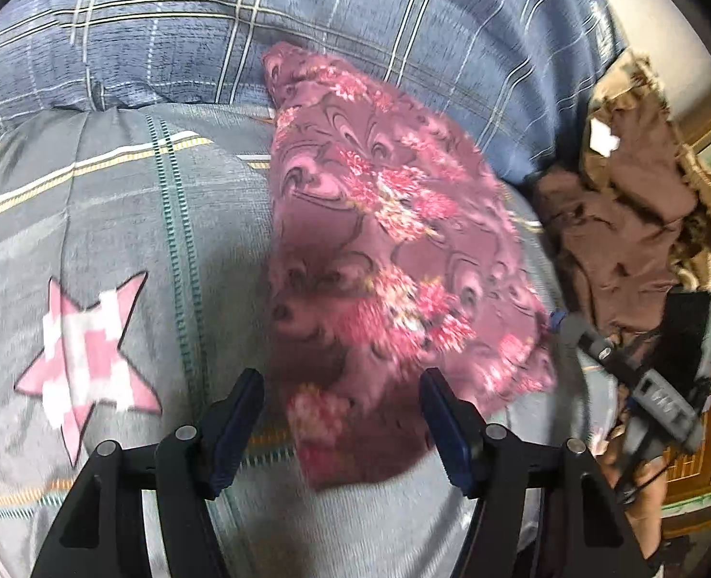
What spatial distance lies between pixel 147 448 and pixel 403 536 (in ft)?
0.457

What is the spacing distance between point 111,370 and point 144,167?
4.69 inches

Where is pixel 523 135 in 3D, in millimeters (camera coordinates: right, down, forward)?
(249, -226, 339)

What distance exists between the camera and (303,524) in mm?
101

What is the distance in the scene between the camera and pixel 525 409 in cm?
19.3

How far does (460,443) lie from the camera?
0.069 meters

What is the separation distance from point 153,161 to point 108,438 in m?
0.155

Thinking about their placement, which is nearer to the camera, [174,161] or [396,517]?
[396,517]

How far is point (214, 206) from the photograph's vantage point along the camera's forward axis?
0.144 m

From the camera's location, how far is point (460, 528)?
131 mm

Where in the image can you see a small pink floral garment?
[380,251]

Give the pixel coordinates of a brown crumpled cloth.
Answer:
(634, 213)

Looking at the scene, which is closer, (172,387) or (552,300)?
(172,387)

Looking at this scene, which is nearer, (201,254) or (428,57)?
(201,254)

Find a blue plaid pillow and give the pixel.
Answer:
(308, 35)

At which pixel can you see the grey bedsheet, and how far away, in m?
(116, 213), 0.116 m

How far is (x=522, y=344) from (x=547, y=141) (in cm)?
37.8

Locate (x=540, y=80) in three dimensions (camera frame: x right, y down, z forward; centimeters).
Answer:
(25.1, -27.8, 26.1)

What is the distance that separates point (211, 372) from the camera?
0.114 metres

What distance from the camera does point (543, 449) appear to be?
0.061 m

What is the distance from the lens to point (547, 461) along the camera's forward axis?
57 mm
